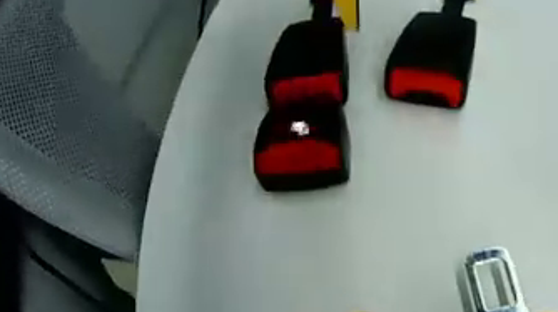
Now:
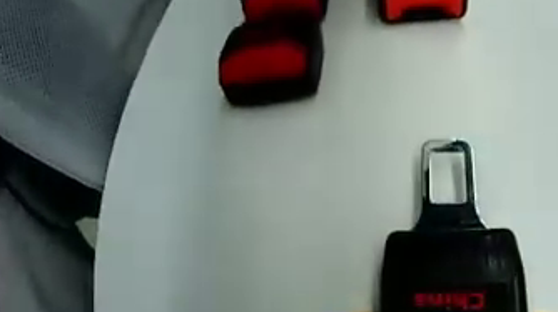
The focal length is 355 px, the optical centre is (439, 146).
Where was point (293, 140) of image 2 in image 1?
[329, 226]
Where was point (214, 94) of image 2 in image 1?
[247, 177]
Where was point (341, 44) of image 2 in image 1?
[365, 128]
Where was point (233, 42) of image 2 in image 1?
[265, 135]
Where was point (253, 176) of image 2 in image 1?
[294, 260]
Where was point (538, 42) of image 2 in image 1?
[547, 118]
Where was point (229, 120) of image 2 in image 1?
[264, 205]
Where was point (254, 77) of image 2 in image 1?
[289, 170]
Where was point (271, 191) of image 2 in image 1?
[313, 274]
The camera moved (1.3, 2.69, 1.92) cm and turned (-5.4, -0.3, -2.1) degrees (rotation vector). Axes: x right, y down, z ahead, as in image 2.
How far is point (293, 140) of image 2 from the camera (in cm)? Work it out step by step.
In image 1: (329, 226)
Lens distortion: too large to triangulate
Depth ~ 16.6 cm
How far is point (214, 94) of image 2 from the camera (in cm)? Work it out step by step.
In image 1: (247, 177)
Lens distortion: too large to triangulate
Depth ~ 17.6 cm
